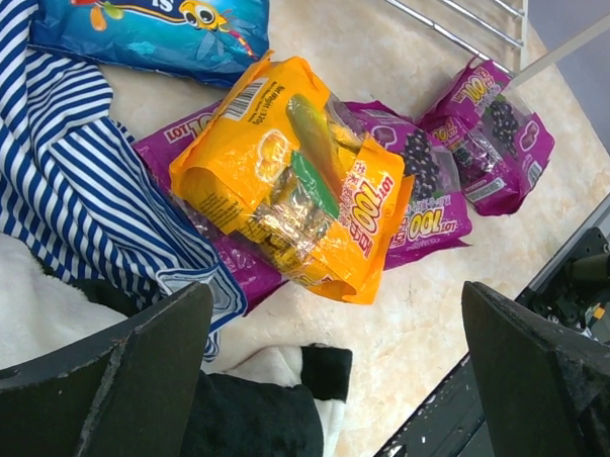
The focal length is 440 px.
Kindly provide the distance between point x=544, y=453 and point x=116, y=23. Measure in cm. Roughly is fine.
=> 42 centimeters.
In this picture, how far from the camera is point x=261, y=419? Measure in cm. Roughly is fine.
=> 27 centimeters.
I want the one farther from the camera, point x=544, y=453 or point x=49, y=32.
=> Point x=49, y=32.
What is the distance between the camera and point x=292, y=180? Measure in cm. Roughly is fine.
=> 30 centimeters.
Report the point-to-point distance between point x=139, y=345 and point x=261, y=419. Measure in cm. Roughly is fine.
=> 20 centimeters.
